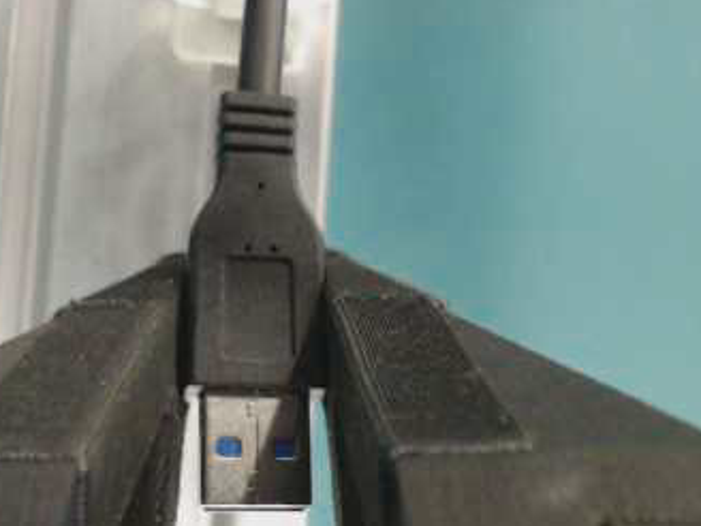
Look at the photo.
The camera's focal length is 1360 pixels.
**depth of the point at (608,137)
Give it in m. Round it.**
0.24

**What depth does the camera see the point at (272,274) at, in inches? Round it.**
6

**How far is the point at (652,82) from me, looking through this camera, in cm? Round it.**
24

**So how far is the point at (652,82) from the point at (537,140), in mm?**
23

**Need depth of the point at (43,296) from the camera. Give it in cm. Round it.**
20

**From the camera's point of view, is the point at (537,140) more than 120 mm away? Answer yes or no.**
Yes

